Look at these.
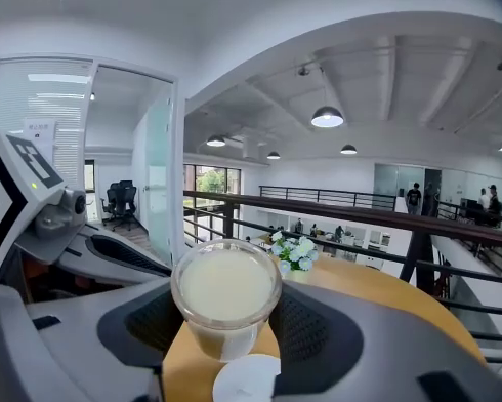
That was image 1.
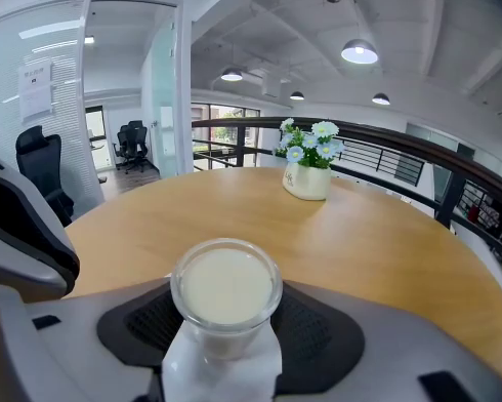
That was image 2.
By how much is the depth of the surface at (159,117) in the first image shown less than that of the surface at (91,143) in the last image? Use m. 0.86 m.
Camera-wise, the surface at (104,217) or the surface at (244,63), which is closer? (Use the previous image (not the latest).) The surface at (244,63).
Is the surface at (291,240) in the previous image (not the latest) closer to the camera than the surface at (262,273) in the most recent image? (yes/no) No.
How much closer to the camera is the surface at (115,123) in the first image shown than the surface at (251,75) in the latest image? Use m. 0.79 m.
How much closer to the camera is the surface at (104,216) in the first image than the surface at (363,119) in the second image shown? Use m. 1.48 m.
